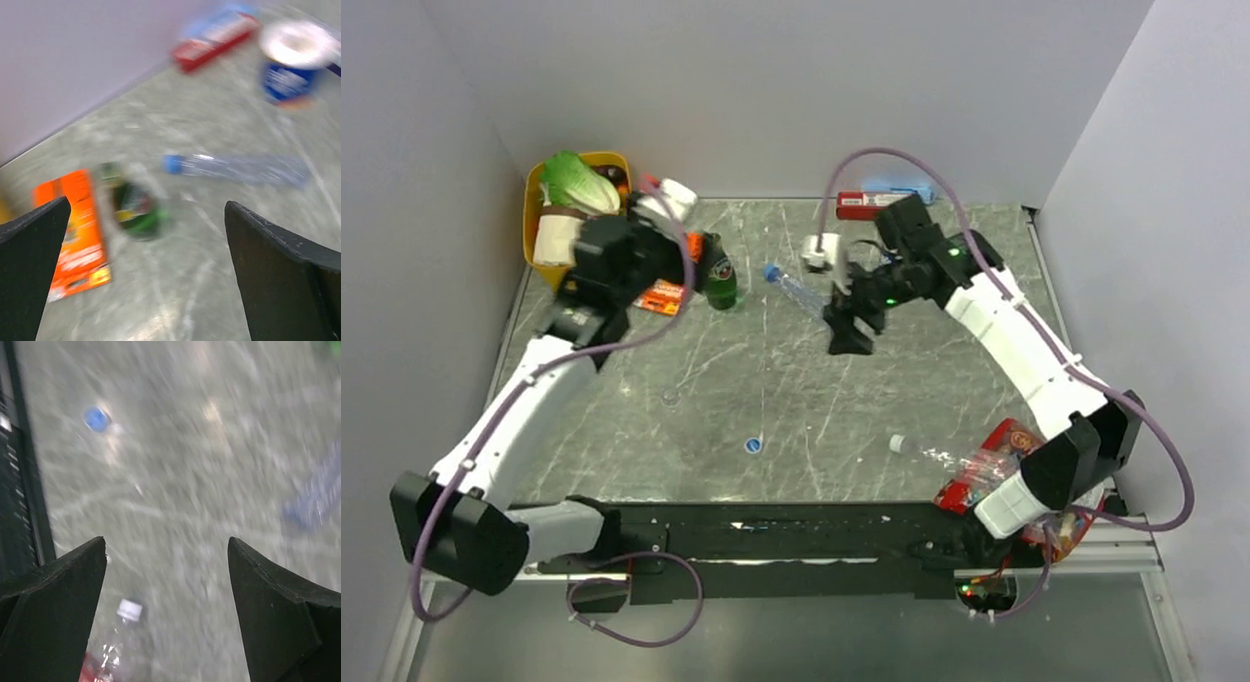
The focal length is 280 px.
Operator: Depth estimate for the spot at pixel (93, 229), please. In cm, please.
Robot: 44.8 centimeters
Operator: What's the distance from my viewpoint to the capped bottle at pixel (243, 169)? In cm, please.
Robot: 48.9 centimeters
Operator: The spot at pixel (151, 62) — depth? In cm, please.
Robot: 62.1 centimeters
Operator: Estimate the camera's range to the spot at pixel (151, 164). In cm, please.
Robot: 51.9 centimeters
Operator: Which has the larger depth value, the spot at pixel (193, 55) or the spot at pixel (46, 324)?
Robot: the spot at pixel (193, 55)
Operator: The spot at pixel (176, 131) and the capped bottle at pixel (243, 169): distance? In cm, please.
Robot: 14.9 centimeters
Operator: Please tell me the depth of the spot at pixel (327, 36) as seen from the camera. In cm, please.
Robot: 46.8 centimeters
